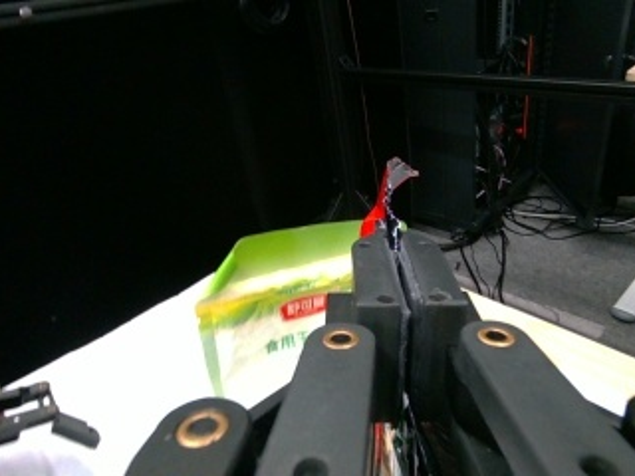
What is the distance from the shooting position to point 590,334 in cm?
122.8

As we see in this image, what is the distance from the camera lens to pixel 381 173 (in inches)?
65.51

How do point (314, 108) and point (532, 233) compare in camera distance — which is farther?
point (532, 233)

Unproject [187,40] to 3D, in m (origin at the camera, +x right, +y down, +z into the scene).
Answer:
(-0.343, -0.527, 1.178)

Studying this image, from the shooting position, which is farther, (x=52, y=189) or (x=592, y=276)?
(x=592, y=276)

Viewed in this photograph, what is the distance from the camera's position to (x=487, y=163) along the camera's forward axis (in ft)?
5.647

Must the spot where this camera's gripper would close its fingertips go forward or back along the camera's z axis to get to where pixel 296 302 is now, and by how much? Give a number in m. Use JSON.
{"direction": "forward", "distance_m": 0.207}

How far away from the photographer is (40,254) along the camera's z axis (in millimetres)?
1108

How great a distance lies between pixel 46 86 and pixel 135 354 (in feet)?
2.599

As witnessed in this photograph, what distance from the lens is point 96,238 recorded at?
3.870ft

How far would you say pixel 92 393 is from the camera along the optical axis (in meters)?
0.477

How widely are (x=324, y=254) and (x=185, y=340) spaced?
0.946 ft

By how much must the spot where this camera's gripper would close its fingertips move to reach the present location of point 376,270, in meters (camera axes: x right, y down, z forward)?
(-0.006, 0.000, -0.022)

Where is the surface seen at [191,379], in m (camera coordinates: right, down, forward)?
(-0.132, 0.151, 0.470)

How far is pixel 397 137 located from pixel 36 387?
58.80 inches

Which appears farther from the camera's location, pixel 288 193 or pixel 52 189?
pixel 288 193

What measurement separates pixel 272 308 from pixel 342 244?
2.66 inches

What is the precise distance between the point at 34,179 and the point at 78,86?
0.239 metres

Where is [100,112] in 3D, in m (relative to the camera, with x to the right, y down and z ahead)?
(-0.527, -0.308, 1.097)

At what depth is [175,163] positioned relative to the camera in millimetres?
1254

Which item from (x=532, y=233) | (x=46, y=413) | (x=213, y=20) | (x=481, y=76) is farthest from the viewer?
(x=532, y=233)

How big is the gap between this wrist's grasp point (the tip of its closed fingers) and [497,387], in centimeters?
5.7

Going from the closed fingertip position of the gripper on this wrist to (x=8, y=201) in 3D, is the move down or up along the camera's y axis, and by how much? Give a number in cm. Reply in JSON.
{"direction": "up", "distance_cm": 9.0}

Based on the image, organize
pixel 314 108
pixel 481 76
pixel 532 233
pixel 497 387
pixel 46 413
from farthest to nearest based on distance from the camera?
pixel 532 233
pixel 314 108
pixel 481 76
pixel 46 413
pixel 497 387

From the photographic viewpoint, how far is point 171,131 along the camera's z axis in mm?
1221

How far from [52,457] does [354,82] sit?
126.3 cm

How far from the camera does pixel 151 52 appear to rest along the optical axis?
44.51 inches
